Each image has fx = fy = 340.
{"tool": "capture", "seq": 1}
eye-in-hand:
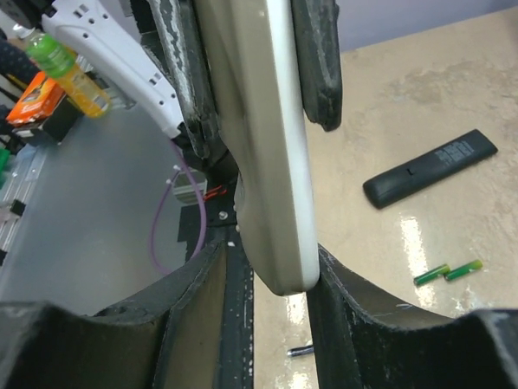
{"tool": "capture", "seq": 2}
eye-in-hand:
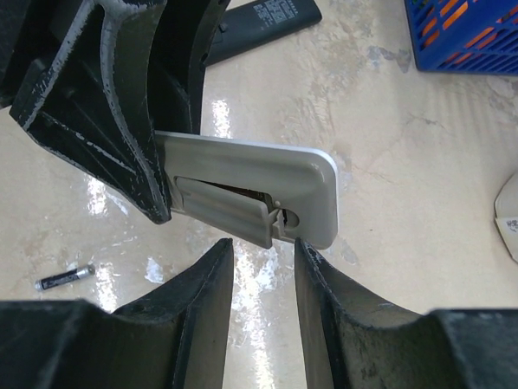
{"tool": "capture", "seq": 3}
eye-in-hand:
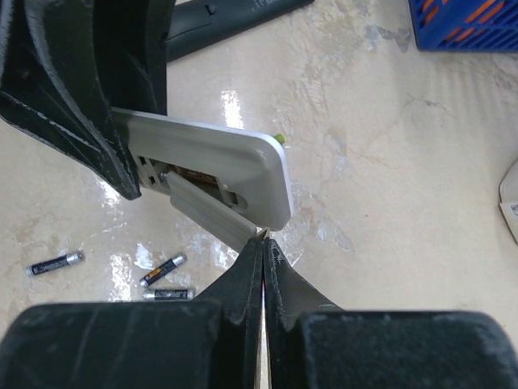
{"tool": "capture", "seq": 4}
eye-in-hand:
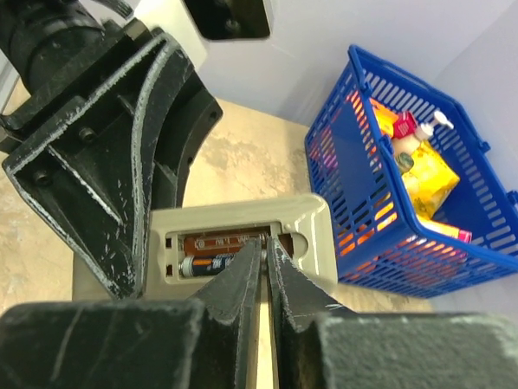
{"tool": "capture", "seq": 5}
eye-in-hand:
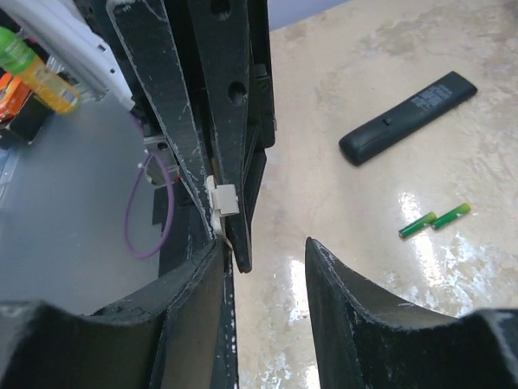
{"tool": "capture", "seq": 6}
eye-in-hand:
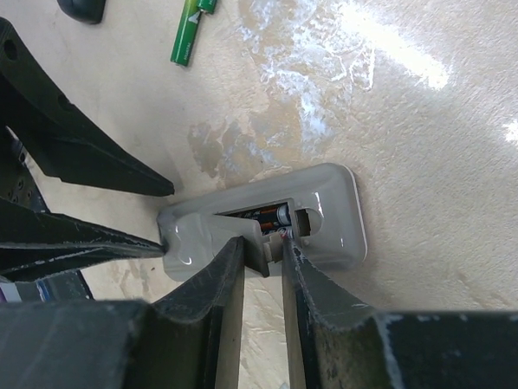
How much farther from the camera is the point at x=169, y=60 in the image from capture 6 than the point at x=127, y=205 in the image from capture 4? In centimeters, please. 7.8cm
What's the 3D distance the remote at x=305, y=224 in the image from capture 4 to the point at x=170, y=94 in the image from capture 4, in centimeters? ~9.0cm
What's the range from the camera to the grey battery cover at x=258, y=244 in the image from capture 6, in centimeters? ~13.9cm
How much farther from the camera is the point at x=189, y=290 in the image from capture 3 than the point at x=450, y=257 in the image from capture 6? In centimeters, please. 16.6cm
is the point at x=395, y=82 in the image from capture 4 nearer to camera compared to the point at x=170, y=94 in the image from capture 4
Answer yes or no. no
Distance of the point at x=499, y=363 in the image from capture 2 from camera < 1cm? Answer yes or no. no
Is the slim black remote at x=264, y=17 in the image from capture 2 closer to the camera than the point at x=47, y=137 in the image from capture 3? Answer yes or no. no
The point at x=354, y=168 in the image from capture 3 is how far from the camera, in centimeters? ~35.0cm
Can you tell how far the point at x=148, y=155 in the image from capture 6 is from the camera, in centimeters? ~24.9cm
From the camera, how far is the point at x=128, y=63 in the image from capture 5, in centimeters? ~15.4cm
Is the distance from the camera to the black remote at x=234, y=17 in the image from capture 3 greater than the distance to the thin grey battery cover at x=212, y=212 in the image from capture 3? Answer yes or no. yes
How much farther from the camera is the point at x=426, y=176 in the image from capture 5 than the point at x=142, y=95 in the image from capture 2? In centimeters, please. 27.0cm
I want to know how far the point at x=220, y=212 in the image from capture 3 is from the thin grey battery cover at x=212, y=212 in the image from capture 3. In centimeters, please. ~0.6cm
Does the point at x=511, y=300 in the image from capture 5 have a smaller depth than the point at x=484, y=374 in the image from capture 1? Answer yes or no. no
